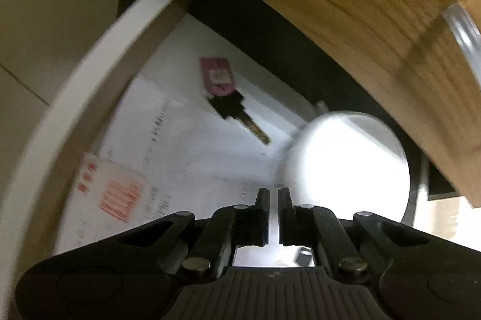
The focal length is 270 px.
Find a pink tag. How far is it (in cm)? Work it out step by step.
Position in the image: (217, 73)
Opposite edges: (203, 78), (232, 73)
Apparent size = sqrt((232 - 203)**2 + (78 - 73)**2) = 29 px
Actual size ~ 2.6 cm
Depth = focal length * actual size / apparent size = 270 * 2.6 / 29 = 24.2 cm
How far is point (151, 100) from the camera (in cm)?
19.3
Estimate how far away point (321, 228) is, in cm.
8.3
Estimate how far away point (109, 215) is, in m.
0.16
